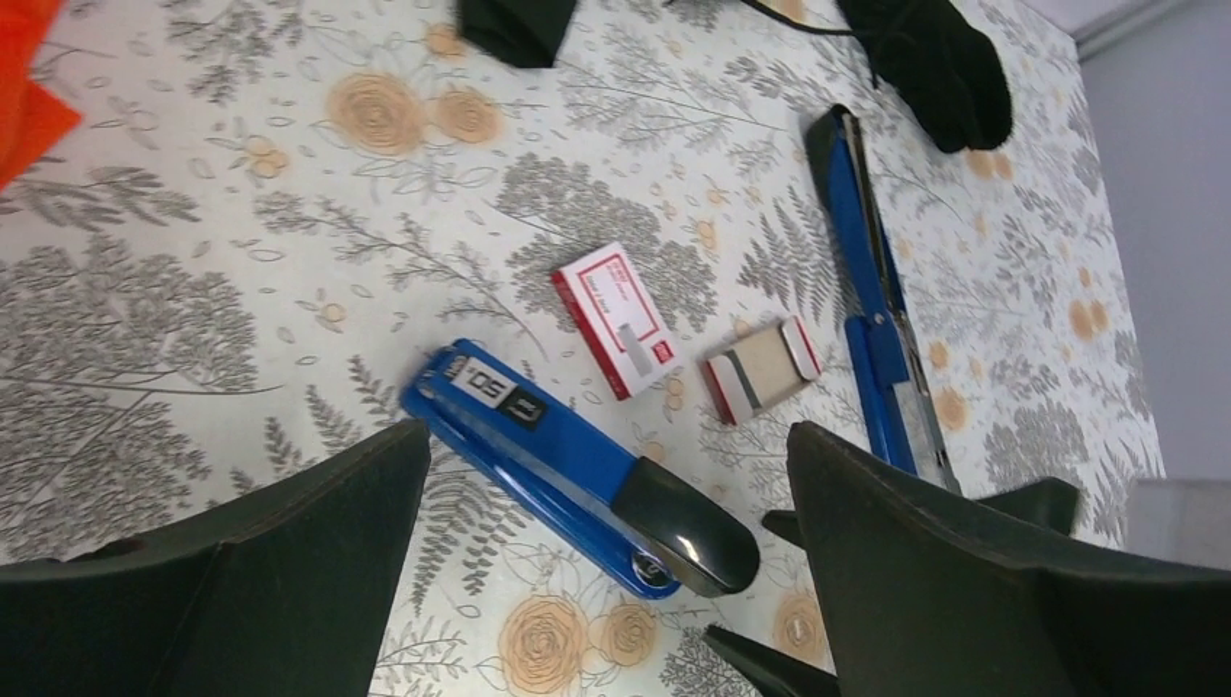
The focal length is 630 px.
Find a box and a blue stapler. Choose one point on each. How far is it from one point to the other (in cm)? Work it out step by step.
Box: pixel (608, 301), depth ≈ 29.5 cm
Blue stapler: pixel (652, 530), depth ≈ 22.3 cm
Offset in the image plane ≈ 9.0 cm
Depth offset = 29.5 - 22.3 = 7.2 cm
Total distance = √(offset in the image plane² + depth offset²) = √(9.0² + 7.2²) = 11.5 cm
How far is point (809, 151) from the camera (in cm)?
41.4
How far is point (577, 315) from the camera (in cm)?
29.2
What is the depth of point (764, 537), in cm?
32.7
